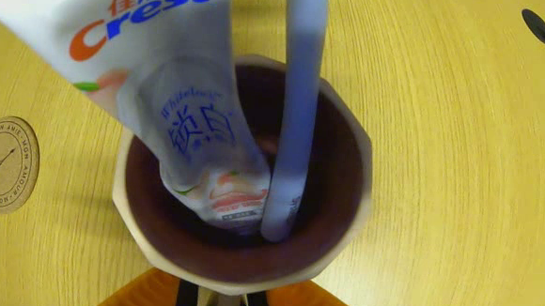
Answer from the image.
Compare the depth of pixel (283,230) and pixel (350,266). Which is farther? Pixel (350,266) is more distant.
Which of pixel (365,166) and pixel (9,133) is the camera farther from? Farther: pixel (9,133)
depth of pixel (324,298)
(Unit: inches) It's 4.1 inches away.
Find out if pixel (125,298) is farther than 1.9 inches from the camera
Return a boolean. true
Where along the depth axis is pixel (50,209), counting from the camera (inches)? Roughly 7.0 inches from the viewpoint.
